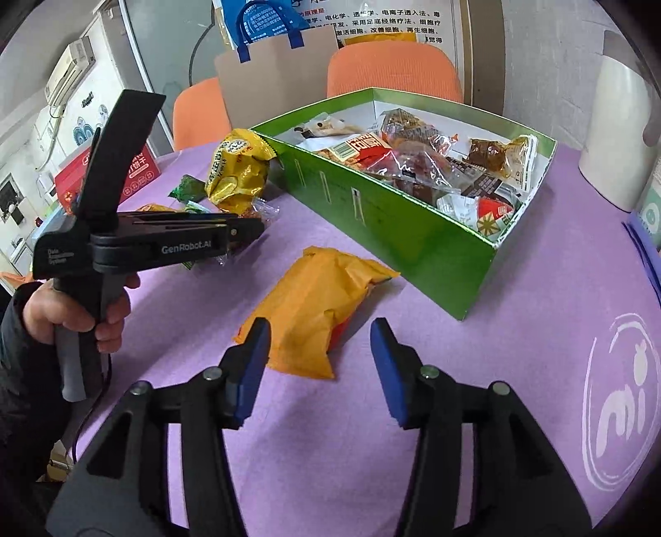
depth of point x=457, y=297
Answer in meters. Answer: Roughly 0.13 m.
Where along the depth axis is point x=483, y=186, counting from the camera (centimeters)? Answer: Approximately 17 cm.
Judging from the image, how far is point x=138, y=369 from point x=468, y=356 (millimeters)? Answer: Straight line: 242 mm.
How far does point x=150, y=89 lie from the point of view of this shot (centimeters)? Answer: Somewhere near 96 cm.
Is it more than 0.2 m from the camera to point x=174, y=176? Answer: Yep.
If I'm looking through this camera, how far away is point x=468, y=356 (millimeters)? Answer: 125 mm.
